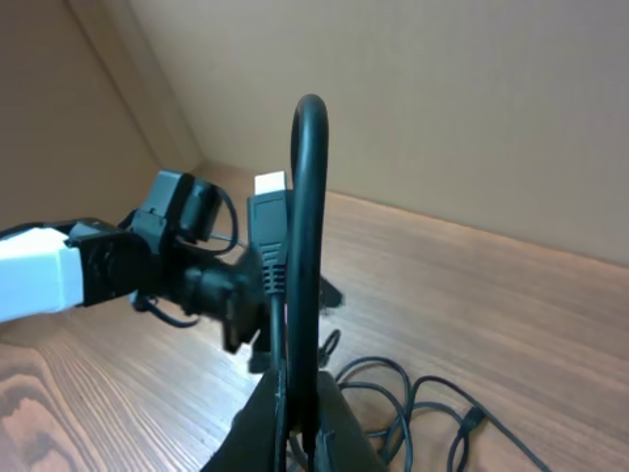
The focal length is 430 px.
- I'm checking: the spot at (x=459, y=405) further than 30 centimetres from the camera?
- yes
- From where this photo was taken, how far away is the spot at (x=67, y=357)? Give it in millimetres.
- 701 millimetres
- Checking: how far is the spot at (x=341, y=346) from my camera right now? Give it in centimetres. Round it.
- 59 centimetres
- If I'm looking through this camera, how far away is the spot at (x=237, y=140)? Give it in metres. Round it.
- 0.92 metres
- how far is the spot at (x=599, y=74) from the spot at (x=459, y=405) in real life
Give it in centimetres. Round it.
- 38 centimetres
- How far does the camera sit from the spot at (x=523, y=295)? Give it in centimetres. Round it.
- 57 centimetres
